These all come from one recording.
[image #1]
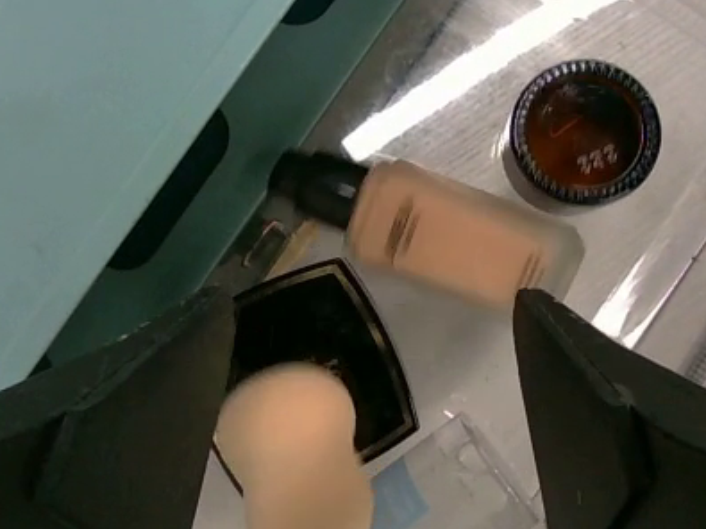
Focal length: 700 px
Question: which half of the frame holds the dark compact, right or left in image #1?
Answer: right

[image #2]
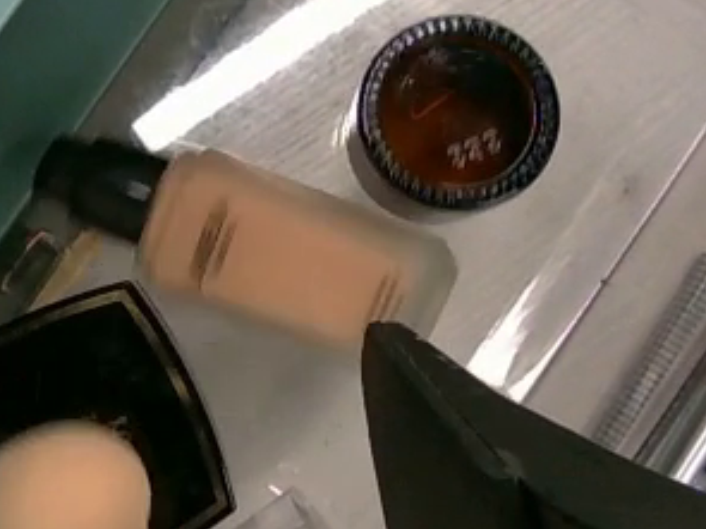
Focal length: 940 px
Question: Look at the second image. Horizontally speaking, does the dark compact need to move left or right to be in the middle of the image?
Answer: left

